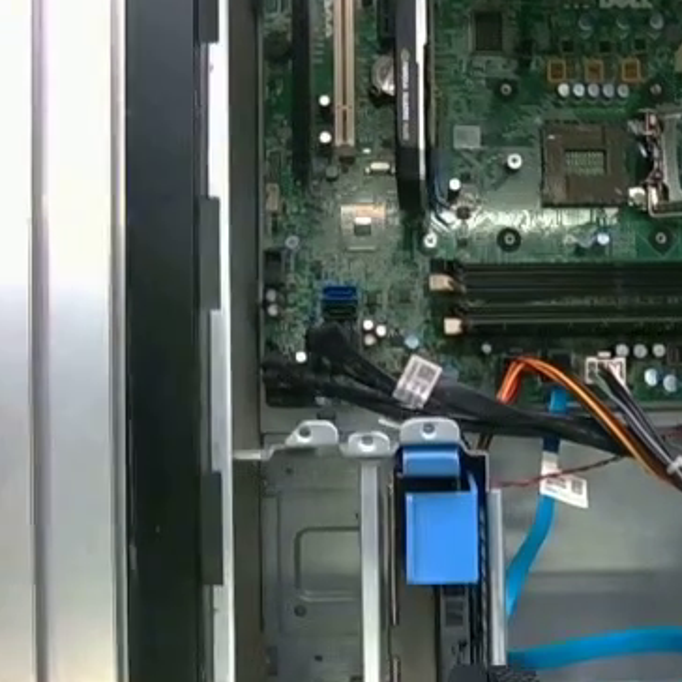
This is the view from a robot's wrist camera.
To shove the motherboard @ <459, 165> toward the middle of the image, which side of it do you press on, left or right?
Right.
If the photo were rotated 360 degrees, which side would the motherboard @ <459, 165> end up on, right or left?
Right.
